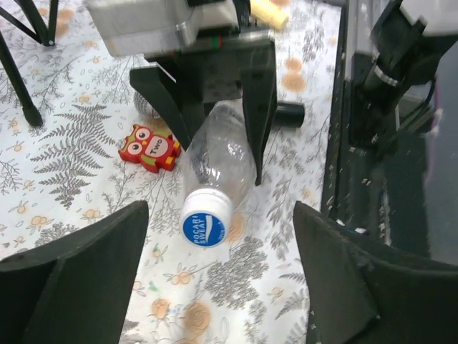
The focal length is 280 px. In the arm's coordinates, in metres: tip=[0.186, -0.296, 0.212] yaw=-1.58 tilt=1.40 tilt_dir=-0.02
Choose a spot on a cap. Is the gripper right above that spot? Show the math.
Cap: at (207, 211)
Going straight down, the gripper lands at: (219, 215)
Error right in the picture ≈ -0.007 m
Error up in the picture ≈ 0.001 m
Picture right, in the arm's axes = (cos(yaw), sin(yaw)) = (cos(-1.58), sin(-1.58)) = (-0.009, -1.000)
Picture up, in the arm's axes = (-sin(yaw), cos(yaw)) = (1.000, -0.009)
Move = error right × picture right + error up × picture up = -0.007 × (-0.009, -1.000) + 0.001 × (1.000, -0.009) = (0.001, 0.007) m
Goal = tip + move = (0.186, -0.296) + (0.001, 0.007) = (0.187, -0.289) m
Distance to move = √(0.001² + 0.007²) = 0.007 m
Lined up (within 0.02 m)? 0.007 < 0.02, so yes
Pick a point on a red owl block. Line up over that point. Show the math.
Red owl block: at (153, 150)
Going straight down, the gripper lands at: (219, 215)
Error right in the picture ≈ -0.075 m
Error up in the picture ≈ 0.143 m
Picture right, in the arm's axes = (cos(yaw), sin(yaw)) = (cos(-1.58), sin(-1.58)) = (-0.009, -1.000)
Picture up, in the arm's axes = (-sin(yaw), cos(yaw)) = (1.000, -0.009)
Move = error right × picture right + error up × picture up = -0.075 × (-0.009, -1.000) + 0.143 × (1.000, -0.009) = (0.144, 0.074) m
Goal = tip + move = (0.186, -0.296) + (0.144, 0.074) = (0.330, -0.222) m
Distance to move = √(0.144² + 0.074²) = 0.162 m
Lined up already (within 0.02 m)? 0.162 ≥ 0.02, so no
